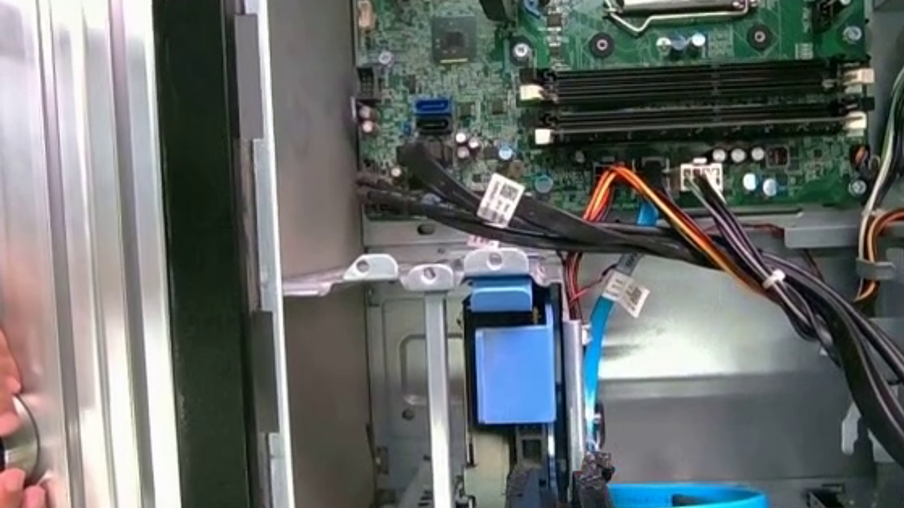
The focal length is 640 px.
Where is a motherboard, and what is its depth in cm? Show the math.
Pixel: (573, 12)
Edges: (356, 30), (865, 30)
Apparent size = 865 - 356 = 509 px
Physical size ≈ 24.3 cm
Depth = focal length * physical size / apparent size = 640 * 24.3 / 509 = 30.6 cm
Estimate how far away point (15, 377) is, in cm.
34.1
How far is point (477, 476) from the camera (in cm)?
17.9
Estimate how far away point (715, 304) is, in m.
0.33
